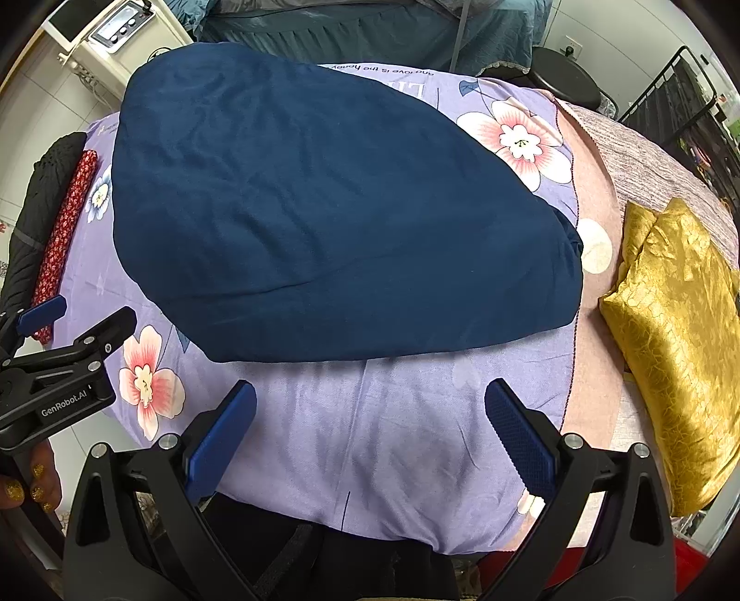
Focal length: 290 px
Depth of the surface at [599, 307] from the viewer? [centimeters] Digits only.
25.6

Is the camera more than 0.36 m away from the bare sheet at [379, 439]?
no

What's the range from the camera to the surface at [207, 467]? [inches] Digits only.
2.6

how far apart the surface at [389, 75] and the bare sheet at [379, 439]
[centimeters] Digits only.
51.0

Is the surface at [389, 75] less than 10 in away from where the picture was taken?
no

